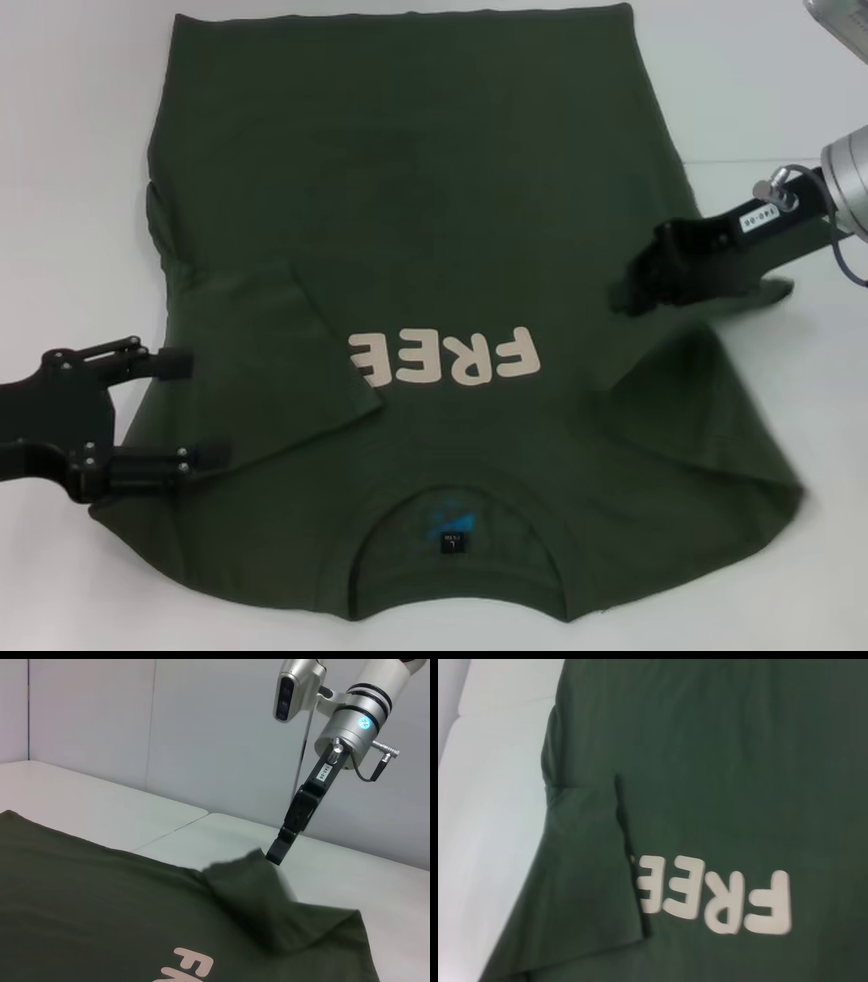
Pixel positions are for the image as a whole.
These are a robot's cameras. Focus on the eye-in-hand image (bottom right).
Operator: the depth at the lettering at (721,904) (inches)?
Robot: 13.2 inches.
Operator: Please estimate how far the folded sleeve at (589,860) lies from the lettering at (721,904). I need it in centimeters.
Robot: That's roughly 16.8 centimeters.
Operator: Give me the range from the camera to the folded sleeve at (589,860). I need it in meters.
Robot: Roughly 0.444 meters from the viewpoint.
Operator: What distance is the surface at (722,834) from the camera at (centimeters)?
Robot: The depth is 35.2 centimeters.
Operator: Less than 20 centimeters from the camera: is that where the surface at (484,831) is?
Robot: Nope
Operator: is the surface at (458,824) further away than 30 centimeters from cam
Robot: Yep
